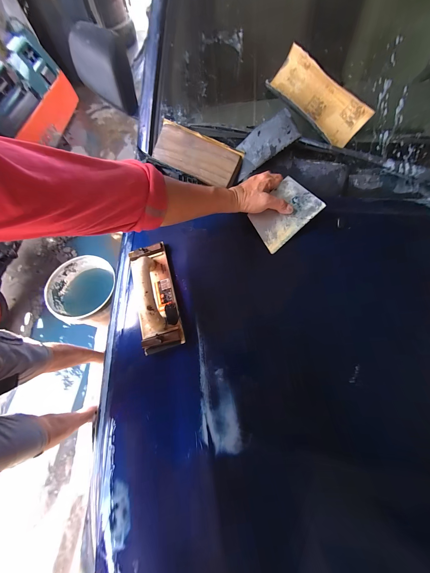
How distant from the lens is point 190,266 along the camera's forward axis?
52.2 centimetres

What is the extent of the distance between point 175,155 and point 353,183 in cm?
47.4

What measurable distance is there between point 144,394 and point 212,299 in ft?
1.427

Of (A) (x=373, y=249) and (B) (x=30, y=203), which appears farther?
(A) (x=373, y=249)

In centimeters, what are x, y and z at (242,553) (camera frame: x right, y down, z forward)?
(6.7, 63.9, 51.7)

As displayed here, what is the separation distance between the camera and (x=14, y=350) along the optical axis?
0.610 meters

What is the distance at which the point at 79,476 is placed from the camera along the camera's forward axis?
1.387 metres

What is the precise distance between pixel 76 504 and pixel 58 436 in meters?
1.056

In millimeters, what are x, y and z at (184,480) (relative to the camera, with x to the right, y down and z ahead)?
(-101, 638, 709)

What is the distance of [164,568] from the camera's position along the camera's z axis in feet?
1.597

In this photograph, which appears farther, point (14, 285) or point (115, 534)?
point (14, 285)

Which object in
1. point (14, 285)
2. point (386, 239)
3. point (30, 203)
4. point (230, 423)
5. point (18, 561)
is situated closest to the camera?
point (30, 203)

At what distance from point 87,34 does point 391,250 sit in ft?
3.331

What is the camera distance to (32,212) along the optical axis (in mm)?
216

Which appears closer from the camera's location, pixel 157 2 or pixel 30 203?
pixel 30 203

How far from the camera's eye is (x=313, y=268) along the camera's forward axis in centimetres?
51.6

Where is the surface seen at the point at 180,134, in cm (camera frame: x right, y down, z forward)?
(-9.2, -40.5, 57.4)

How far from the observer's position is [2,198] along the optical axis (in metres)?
0.194

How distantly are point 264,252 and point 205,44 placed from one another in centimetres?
54.5

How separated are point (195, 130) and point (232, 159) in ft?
0.433

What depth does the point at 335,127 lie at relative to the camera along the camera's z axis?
539 mm

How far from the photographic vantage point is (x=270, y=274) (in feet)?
1.752

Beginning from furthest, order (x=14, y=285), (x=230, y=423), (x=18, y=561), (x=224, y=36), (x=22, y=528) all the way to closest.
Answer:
(x=14, y=285) → (x=22, y=528) → (x=18, y=561) → (x=224, y=36) → (x=230, y=423)
